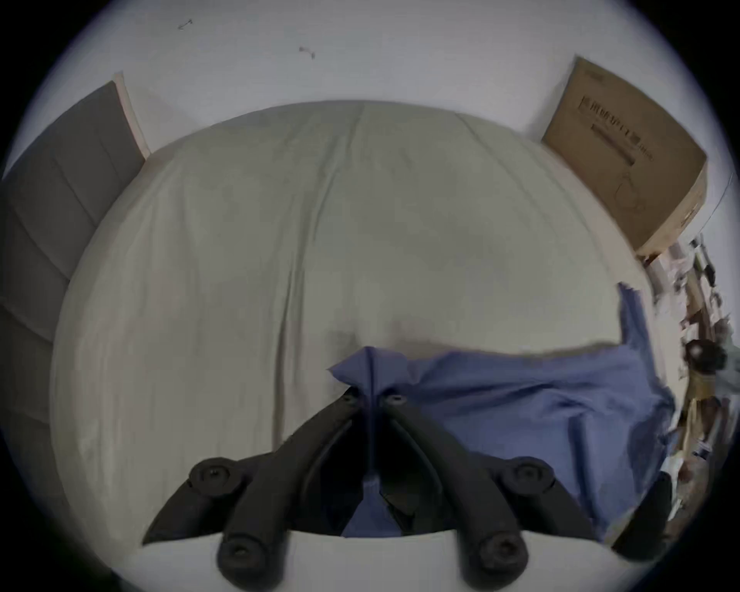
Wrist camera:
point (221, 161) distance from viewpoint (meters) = 0.30
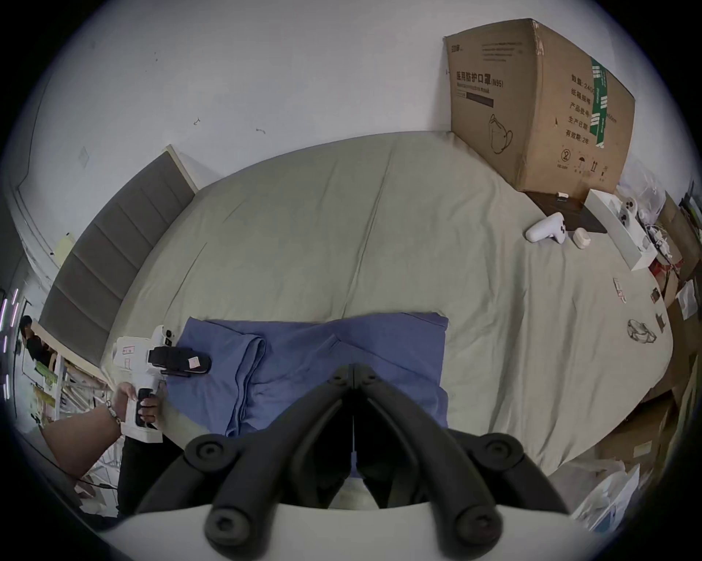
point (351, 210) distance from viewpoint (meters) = 0.45
